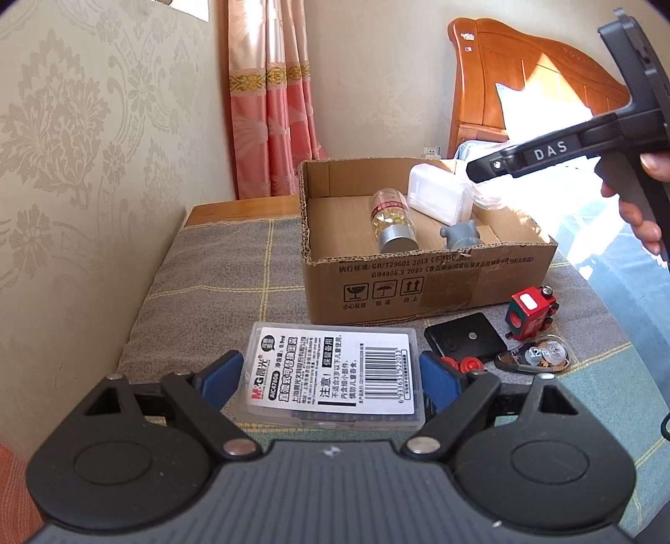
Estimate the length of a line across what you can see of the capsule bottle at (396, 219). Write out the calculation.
Physical size ≈ 4.2 cm
Edges: (372, 226), (411, 216)
Size in the image = √((411 − 372)² + (226 − 216)²) = 40 px
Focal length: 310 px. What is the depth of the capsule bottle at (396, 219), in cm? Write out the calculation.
Depth = focal length × physical size ÷ size in the image = 310 × 4.2 ÷ 40 = 32.5 cm
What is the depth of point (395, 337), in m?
0.15
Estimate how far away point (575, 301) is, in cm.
29.7
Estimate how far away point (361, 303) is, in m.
0.26
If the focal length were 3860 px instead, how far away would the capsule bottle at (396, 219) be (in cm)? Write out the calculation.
Depth = focal length × physical size ÷ size in the image = 3860 × 4.2 ÷ 40 = 405.3 cm
